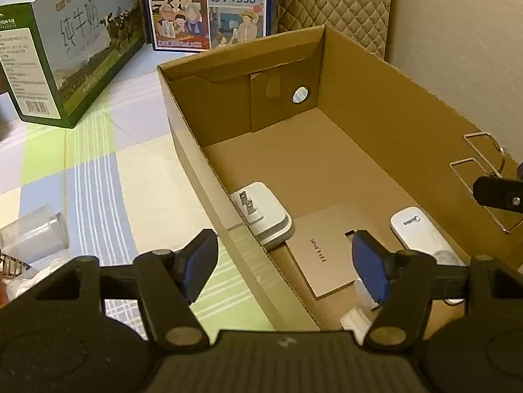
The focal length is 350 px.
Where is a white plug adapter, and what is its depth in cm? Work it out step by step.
Location: (258, 205)
Opposite edges: (246, 186), (283, 241)
Span in pixels = √((283 − 246)² + (241 − 186)²) = 66 px
True span ≈ 6.4 cm
Depth = focal length × true span ÷ span in pixels = 350 × 6.4 ÷ 66 = 33.9 cm
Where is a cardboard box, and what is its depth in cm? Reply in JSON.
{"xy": [61, 34], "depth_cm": 37.1}
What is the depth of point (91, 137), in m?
0.424
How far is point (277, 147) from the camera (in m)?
0.425
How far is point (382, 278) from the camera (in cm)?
10.4
